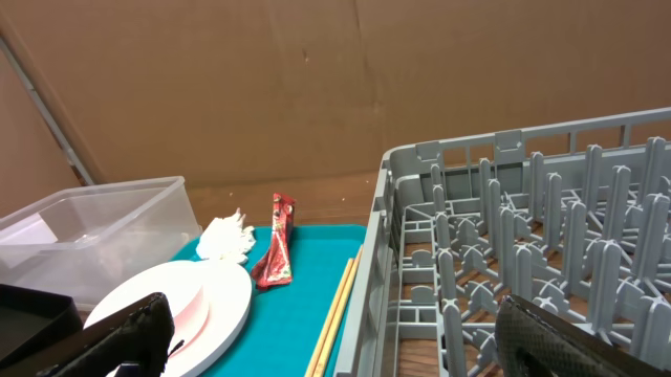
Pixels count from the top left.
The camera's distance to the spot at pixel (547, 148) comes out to 41.1 centimetres.
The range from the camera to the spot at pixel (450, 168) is 43.5 centimetres.
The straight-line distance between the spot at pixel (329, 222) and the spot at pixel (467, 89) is 29.9 centimetres.
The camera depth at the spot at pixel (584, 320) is 26.1 centimetres.
